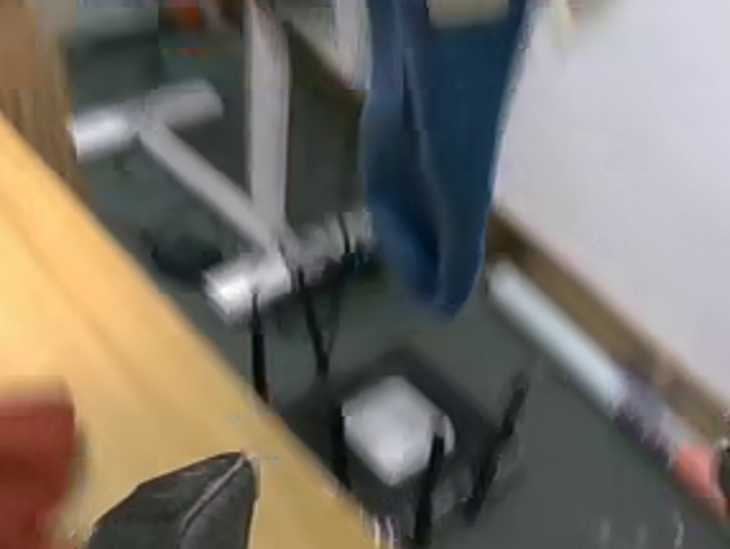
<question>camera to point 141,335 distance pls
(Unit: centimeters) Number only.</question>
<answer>42.0</answer>
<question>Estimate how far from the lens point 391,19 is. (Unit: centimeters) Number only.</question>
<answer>23.1</answer>
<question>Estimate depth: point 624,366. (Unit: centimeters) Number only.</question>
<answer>132.2</answer>
